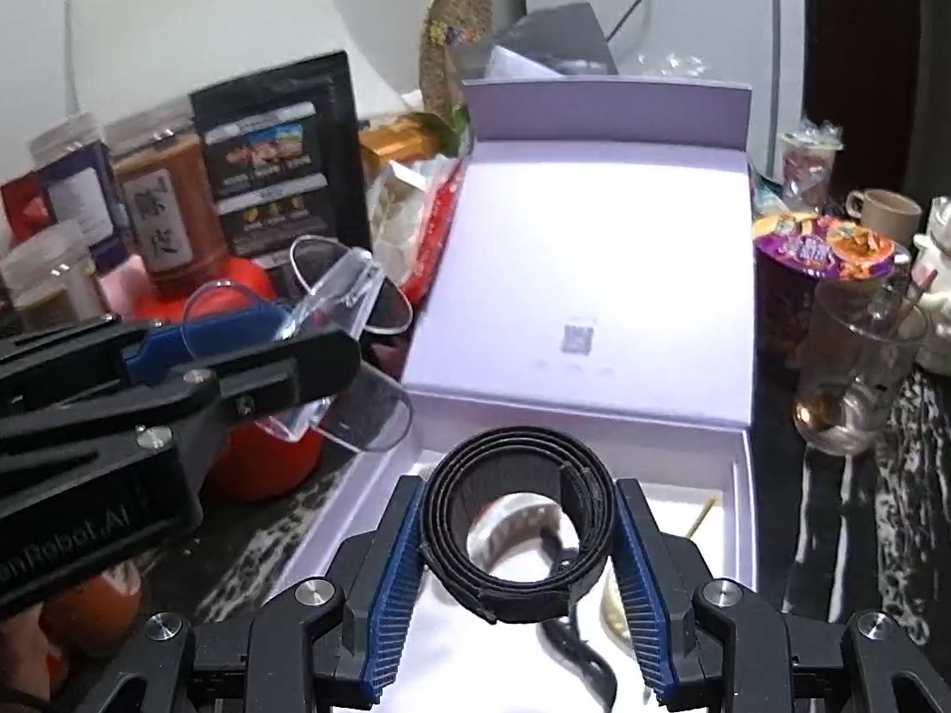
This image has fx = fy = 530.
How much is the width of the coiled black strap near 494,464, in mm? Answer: Approximately 38 mm.
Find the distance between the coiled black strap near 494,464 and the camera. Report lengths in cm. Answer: Depth: 11.6 cm.
